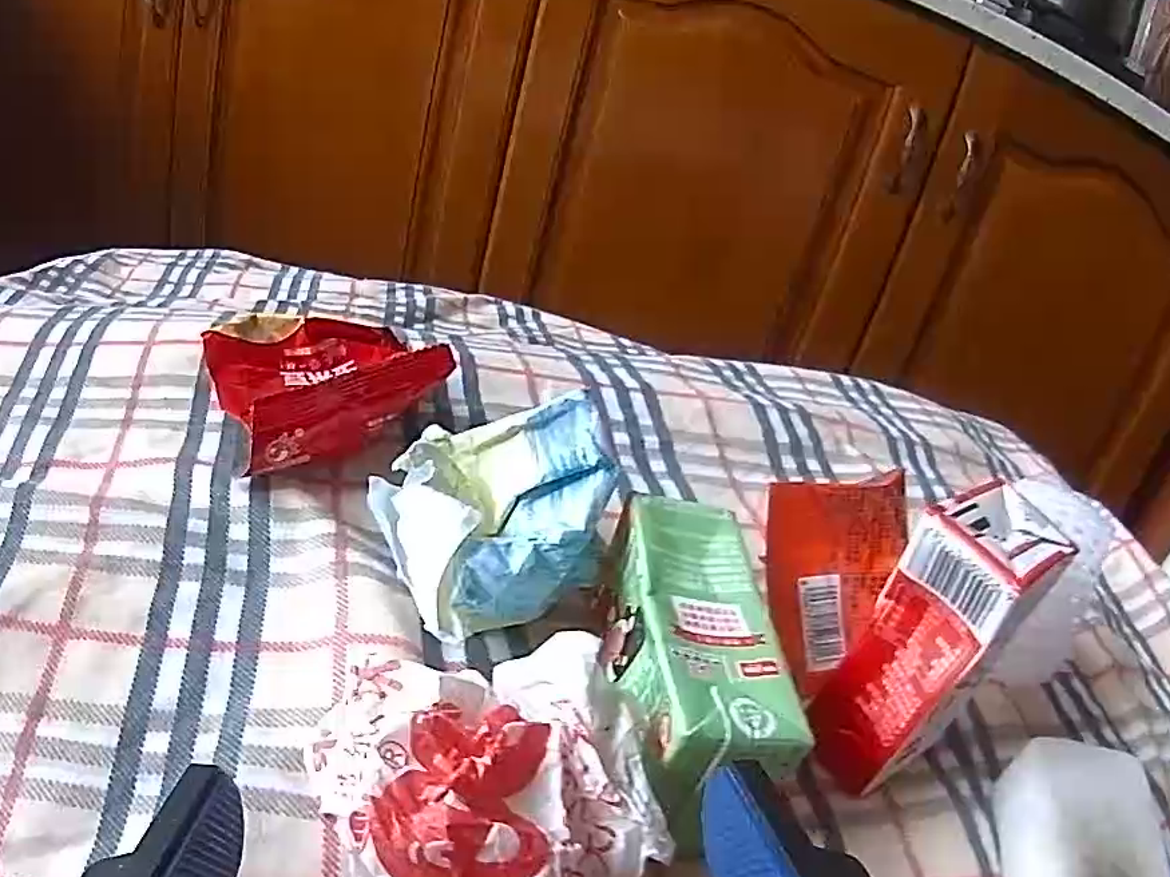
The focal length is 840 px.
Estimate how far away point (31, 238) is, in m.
1.148
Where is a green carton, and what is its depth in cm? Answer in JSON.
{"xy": [694, 650], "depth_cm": 19.2}
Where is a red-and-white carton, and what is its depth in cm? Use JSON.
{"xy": [983, 554], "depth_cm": 17.8}
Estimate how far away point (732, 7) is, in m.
0.717
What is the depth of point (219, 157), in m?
1.003
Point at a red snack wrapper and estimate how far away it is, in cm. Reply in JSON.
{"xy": [314, 384], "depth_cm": 26.9}
